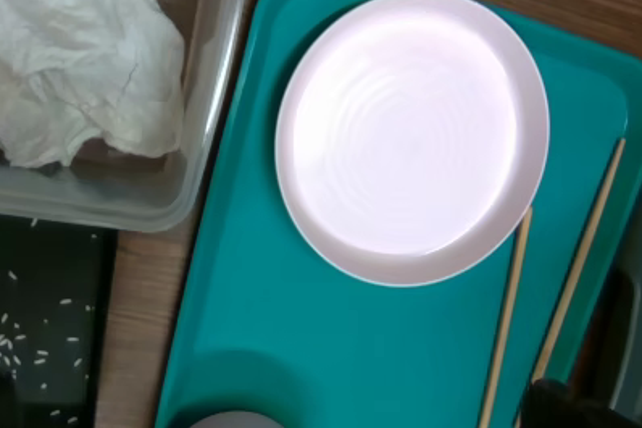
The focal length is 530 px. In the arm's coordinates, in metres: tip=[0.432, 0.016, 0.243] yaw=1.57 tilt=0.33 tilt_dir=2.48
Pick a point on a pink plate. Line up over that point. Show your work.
Pink plate: pixel (412, 138)
Going straight down, the gripper lands at: (190, 192)
Error right in the picture ≈ 0.144 m
Error up in the picture ≈ 0.034 m
Picture right, in the arm's axes = (cos(yaw), sin(yaw)) = (cos(1.57), sin(1.57)) = (0.001, 1.000)
Picture up, in the arm's axes = (-sin(yaw), cos(yaw)) = (-1.000, 0.001)
Move = error right · picture right + error up · picture up = 0.144 · (0.001, 1.000) + 0.034 · (-1.000, 0.001) = (-0.034, 0.144) m
Goal = tip + move = (0.432, 0.016) + (-0.034, 0.144) = (0.398, 0.160) m
Length of the move = √((-0.034)² + 0.144²) = 0.148 m
Lined up before the move (within 0.02 m)? 0.148 ≥ 0.02, so no
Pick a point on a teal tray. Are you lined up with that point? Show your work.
Teal tray: pixel (312, 348)
Going straight down, the gripper lands at: (190, 192)
Error right in the picture ≈ 0.083 m
Error up in the picture ≈ -0.113 m
Picture right, in the arm's axes = (cos(yaw), sin(yaw)) = (cos(1.57), sin(1.57)) = (0.001, 1.000)
Picture up, in the arm's axes = (-sin(yaw), cos(yaw)) = (-1.000, 0.001)
Move = error right · picture right + error up · picture up = 0.083 · (0.001, 1.000) + (-0.113) · (-1.000, 0.001) = (0.113, 0.083) m
Goal = tip + move = (0.432, 0.016) + (0.113, 0.083) = (0.545, 0.099) m
Length of the move = √(0.113² + 0.083²) = 0.140 m
Lined up (within 0.02 m)? 0.140 ≥ 0.02, so no
